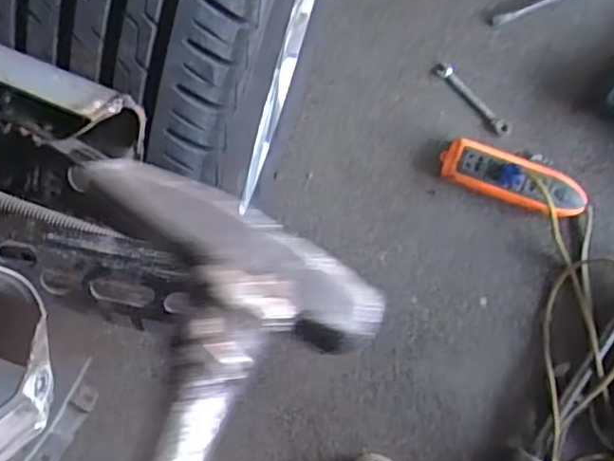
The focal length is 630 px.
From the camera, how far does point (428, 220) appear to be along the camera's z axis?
106.2 cm

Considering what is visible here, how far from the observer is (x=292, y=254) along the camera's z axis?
9.31 inches

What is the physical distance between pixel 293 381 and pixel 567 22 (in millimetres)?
749

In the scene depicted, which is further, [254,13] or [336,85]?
[336,85]

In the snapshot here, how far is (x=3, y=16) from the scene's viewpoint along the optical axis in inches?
15.80

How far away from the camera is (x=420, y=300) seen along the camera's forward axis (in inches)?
41.30

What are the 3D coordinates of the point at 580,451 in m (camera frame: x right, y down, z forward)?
(0.436, 0.354, 1.036)

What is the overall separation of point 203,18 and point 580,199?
846mm

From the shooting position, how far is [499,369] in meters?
1.04

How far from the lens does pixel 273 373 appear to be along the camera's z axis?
1.03 metres

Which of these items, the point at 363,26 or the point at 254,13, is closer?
the point at 254,13

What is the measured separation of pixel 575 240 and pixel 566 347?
0.18 metres

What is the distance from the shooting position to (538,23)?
43.37 inches

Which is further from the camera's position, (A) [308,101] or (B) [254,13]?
(A) [308,101]

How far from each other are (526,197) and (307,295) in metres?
0.89

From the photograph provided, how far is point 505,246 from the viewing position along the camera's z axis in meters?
1.06

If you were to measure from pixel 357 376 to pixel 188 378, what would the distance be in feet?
2.82

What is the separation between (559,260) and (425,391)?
30.7 centimetres

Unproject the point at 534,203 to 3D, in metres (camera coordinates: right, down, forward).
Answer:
(0.360, -0.042, 1.041)

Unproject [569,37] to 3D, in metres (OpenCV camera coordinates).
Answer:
(0.434, -0.319, 1.103)

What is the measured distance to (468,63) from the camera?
43.23 inches
